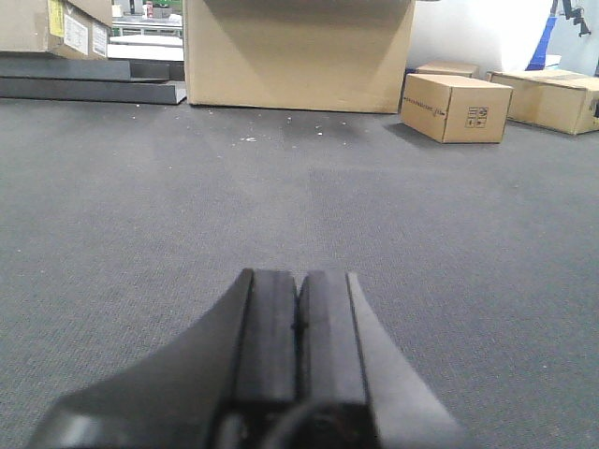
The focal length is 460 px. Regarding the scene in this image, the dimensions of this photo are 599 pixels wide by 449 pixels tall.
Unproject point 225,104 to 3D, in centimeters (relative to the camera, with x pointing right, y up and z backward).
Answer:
(-12.7, 20.0, -92.5)

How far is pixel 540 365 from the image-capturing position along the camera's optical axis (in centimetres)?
30.2

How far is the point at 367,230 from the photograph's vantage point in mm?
467

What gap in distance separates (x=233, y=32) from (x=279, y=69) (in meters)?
0.111

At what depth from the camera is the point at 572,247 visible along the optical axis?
0.458m

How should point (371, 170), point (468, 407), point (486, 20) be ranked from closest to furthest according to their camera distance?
point (468, 407) < point (371, 170) < point (486, 20)

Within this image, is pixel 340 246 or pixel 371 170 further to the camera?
pixel 371 170

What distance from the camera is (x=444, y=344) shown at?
0.315 m

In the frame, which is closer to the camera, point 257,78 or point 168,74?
point 257,78

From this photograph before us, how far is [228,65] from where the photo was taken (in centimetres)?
90.0

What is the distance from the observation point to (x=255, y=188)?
0.556 meters

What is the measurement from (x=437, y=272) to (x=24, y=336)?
0.315 meters

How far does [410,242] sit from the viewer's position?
0.448 m

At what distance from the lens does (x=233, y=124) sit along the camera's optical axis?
0.824 meters

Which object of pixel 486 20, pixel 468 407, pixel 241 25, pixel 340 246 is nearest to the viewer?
pixel 468 407

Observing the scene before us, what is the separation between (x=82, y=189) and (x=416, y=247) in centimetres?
36.8

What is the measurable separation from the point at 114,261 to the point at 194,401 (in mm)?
347

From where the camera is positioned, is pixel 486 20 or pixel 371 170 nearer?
pixel 371 170

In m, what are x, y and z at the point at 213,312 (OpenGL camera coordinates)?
(-0.017, -0.024, -0.102)

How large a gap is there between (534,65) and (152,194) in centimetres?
148.4

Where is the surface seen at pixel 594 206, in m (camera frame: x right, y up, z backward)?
(0.369, -0.003, -0.561)

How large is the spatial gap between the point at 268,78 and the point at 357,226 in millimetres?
533

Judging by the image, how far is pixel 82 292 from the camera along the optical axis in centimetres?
34.5
